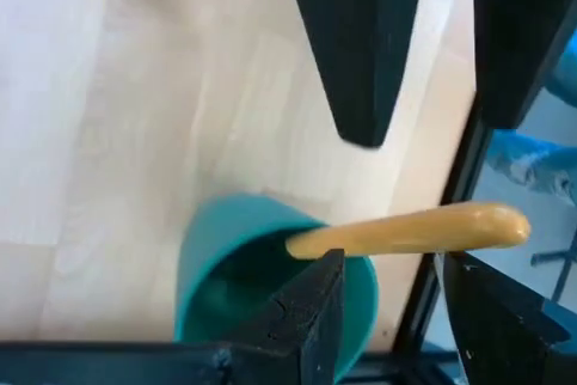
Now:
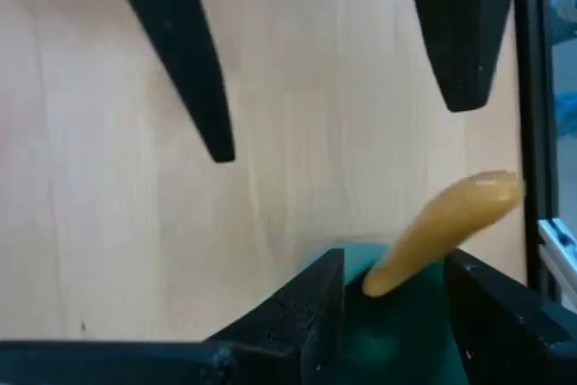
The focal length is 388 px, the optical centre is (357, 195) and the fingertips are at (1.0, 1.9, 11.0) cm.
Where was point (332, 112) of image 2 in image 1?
[302, 66]
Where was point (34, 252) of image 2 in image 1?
out of view
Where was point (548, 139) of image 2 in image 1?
[475, 165]
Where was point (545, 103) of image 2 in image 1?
[485, 132]
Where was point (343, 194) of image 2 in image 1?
[286, 148]
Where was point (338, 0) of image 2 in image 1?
out of view
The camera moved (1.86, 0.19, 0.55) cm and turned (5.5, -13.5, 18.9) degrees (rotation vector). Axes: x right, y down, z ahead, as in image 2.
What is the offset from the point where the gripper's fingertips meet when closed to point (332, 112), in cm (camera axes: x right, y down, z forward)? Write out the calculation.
Same point in image 1: (302, 66)
Lens distortion: small
Without the rotation = (302, 66) rotated by (-5.5, 13.5, -18.9) degrees = (361, 116)
Disparity in x = 361 - 332 = 29 px
Pixels from centre = 361 - 357 = 4 px
Depth = (focal length * move right - pixels from centre * move ahead) / disparity = (388 * 1.86 - 4 * 0.55) / 29 = (721.68 - 2.2) / 29 = 719.48 / 29 = 24.8 cm
Right of the camera = (x - centre x) * depth / focal length = (332 - 357) * 24.8 / 388 = -1.6 cm
Down from the camera = (y - centre y) * depth / focal length = (112 - 195) * 24.8 / 388 = -5.3 cm
From the fingertips = (right, down, depth) - fingertips = (-1.6, -5.3, 24.8) - (1.0, 1.9, 11.0) = (-2.6, -7.2, 13.8) cm
Between the fingers? no
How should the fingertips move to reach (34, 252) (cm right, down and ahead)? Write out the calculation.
Same point in image 1: out of view, so can't triangulate
Depth ~ 19.6 cm
Right of the camera ~ -16.6 cm
Down from the camera ~ 3.0 cm
From the fingertips = (right, down, depth) - fingertips = (-16.6, 3.0, 19.6) - (1.0, 1.9, 11.0) = (-17.6, 1.1, 8.6) cm
Between the fingers? no
